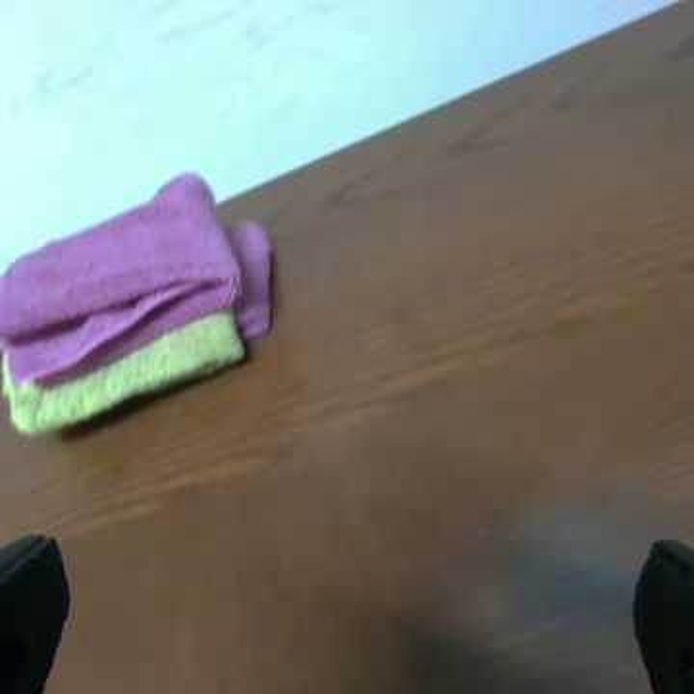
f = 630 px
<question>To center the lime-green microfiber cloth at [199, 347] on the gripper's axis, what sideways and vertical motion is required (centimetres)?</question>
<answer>left: 8.8 centimetres, down: 9.5 centimetres</answer>
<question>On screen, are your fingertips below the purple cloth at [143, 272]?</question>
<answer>yes</answer>
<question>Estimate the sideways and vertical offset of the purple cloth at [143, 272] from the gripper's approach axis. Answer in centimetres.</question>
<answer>left: 11.6 centimetres, down: 4.8 centimetres</answer>
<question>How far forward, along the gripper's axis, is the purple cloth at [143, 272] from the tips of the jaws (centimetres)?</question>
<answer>27.3 centimetres</answer>
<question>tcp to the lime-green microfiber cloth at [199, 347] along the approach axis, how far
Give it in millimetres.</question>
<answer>271 millimetres</answer>
